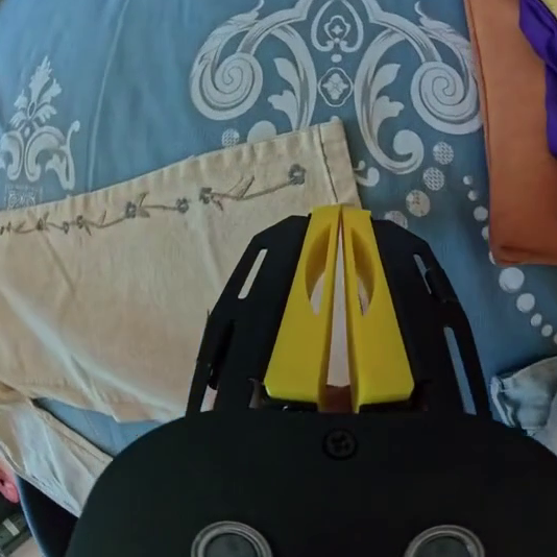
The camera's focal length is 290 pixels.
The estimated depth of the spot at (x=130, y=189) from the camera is 245 millimeters.
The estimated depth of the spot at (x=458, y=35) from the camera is 150 millimeters.
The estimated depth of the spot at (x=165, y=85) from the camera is 222 millimeters.
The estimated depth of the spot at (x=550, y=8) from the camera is 66 millimeters.
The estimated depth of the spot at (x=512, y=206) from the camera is 127 millimeters.
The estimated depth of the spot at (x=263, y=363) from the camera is 71 millimeters.
